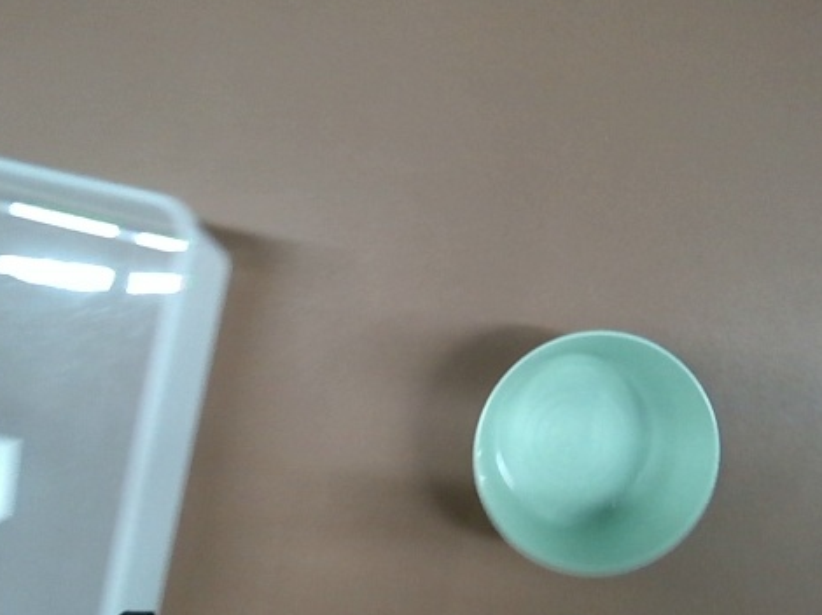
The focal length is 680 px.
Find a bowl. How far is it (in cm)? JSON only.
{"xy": [595, 442], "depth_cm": 37.0}
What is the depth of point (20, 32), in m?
0.348
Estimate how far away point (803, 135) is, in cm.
35.8
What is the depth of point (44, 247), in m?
0.356
